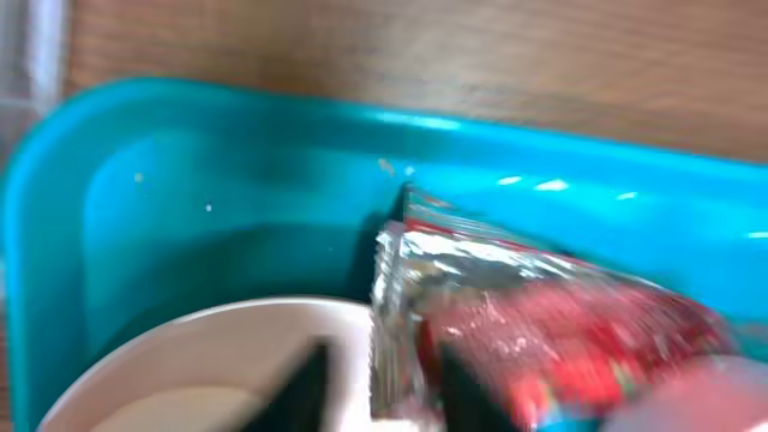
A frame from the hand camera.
From the wrist camera, does the white bowl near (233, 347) show up left or right of the gripper?
Answer: Pretty sure it's left.
How much does the wrist need to advance for the fingertips to be even with the white bowl?
Answer: 0.03 metres forward.
